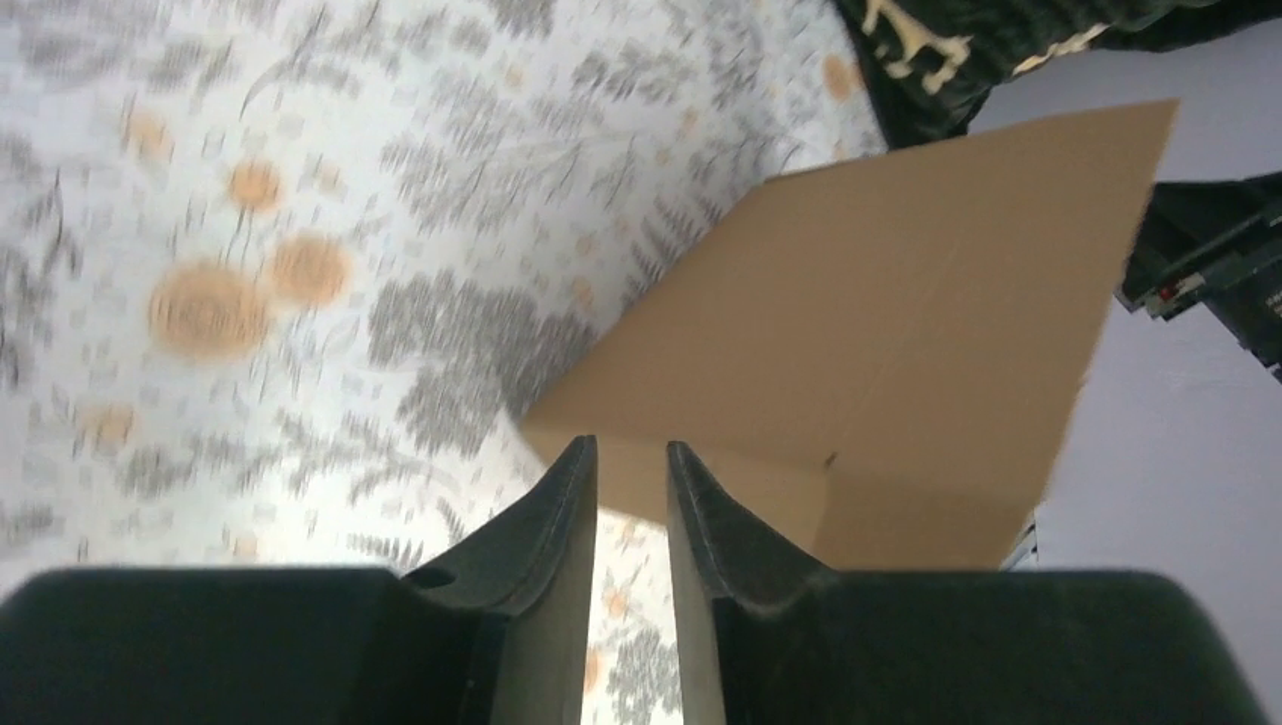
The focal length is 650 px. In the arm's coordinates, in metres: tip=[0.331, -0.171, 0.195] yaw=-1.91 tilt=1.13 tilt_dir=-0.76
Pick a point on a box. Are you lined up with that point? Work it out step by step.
Box: at (856, 346)
Going straight down, the gripper lands at: (363, 441)
Offset right in the picture ≈ 0.125 m
Offset up in the picture ≈ 0.038 m
Picture right, in the arm's axes = (cos(yaw), sin(yaw)) = (cos(-1.91), sin(-1.91)) = (-0.333, -0.943)
Picture up, in the arm's axes = (-sin(yaw), cos(yaw)) = (0.943, -0.333)
Move = offset right · picture right + offset up · picture up = 0.125 · (-0.333, -0.943) + 0.038 · (0.943, -0.333) = (-0.006, -0.131) m
New position = tip + move = (0.331, -0.171) + (-0.006, -0.131) = (0.325, -0.302) m
Length of the move = √((-0.006)² + (-0.131)²) = 0.131 m
Lined up (within 0.02 m)? 0.131 ≥ 0.02, so no
